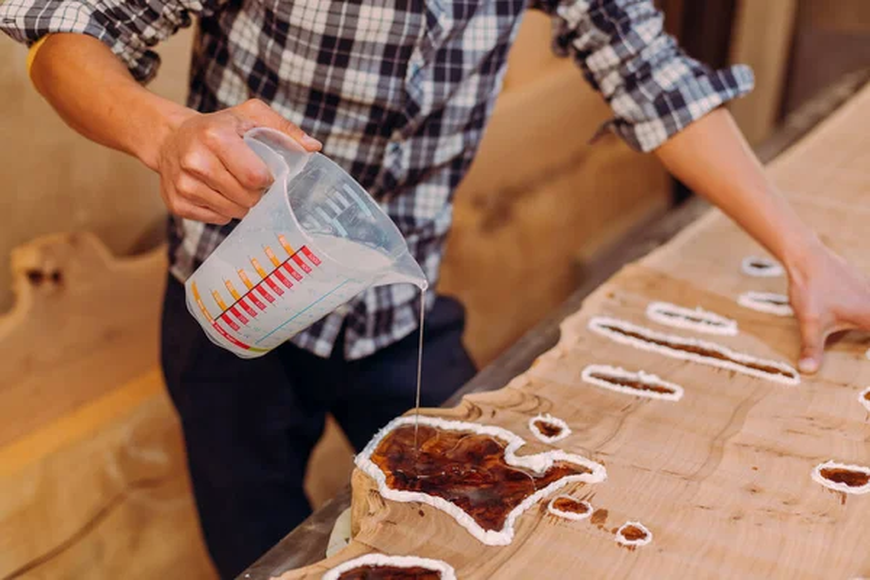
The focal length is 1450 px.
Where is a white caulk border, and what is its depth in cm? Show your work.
Position in the image: (509, 460)
Endpoints: (358, 466), (602, 480)
Size in pixels = sqrt((602 - 358)^2 + (480 - 466)^2) = 244 px
Physical size: about 20.0 cm
Distance = focal length * physical size / size in pixels = 1450 * 20.0 / 244 = 118.9 cm
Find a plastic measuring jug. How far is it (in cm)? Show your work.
Position in the image: (295, 254)
Endpoints: (208, 335), (364, 190)
Size in pixels = sqrt((364 - 208)^2 + (335 - 190)^2) = 213 px
Physical size: about 16.5 cm
Distance = focal length * physical size / size in pixels = 1450 * 16.5 / 213 = 112.3 cm
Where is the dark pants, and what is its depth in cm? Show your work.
Position in the image: (286, 416)
Endpoints: (190, 466), (463, 326)
Size in pixels = sqrt((463 - 190)^2 + (466 - 326)^2) = 307 px
Physical size: about 32.2 cm
Distance = focal length * physical size / size in pixels = 1450 * 32.2 / 307 = 152.1 cm
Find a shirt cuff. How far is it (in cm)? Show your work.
Position in the image: (683, 106)
Endpoints: (599, 132), (751, 71)
Size in pixels = sqrt((751 - 599)^2 + (132 - 71)^2) = 164 px
Physical size: about 16.2 cm
Distance = focal length * physical size / size in pixels = 1450 * 16.2 / 164 = 143.2 cm
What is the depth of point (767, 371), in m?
1.373
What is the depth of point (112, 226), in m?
1.906
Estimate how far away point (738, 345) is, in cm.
142.7
